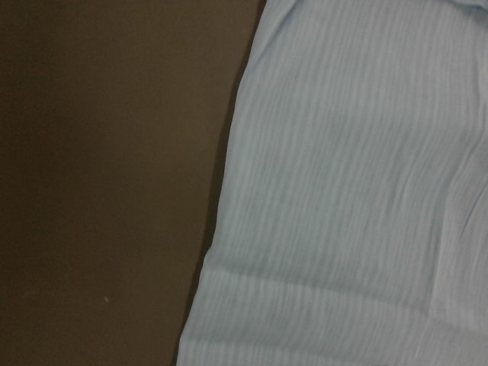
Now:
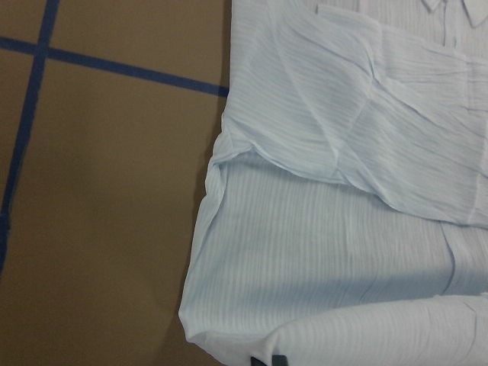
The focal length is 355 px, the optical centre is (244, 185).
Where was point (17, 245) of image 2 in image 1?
out of view
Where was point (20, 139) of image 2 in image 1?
out of view
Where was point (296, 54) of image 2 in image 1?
out of view
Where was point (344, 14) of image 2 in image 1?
out of view
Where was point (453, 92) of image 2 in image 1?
out of view
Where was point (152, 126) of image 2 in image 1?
out of view
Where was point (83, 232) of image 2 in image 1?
out of view
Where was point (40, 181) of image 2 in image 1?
out of view
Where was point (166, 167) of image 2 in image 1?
out of view
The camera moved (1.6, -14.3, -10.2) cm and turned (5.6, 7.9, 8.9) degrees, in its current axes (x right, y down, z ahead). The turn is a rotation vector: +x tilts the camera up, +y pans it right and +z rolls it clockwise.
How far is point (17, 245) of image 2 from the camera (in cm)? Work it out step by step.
Same point in image 1: out of view, so can't triangulate
Depth ≈ 28.7 cm
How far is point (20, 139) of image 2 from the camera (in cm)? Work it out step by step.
Same point in image 1: out of view, so can't triangulate
Depth ≈ 29.8 cm
